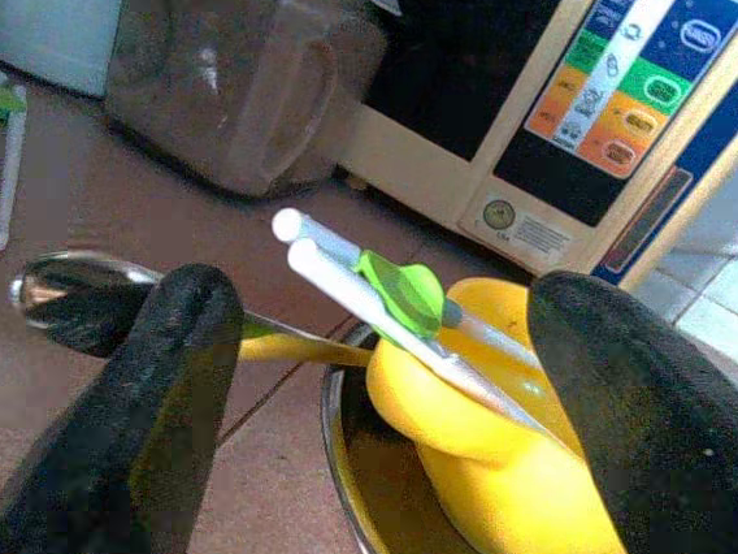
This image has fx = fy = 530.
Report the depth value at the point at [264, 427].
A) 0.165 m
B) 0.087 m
A
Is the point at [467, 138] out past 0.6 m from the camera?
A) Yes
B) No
B
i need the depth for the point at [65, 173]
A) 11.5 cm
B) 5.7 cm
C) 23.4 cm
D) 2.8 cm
C
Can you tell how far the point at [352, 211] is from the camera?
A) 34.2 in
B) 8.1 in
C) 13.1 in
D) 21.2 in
C
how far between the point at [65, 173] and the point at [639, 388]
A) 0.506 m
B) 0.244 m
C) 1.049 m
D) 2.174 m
B
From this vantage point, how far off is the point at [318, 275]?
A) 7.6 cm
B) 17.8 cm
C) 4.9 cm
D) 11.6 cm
D
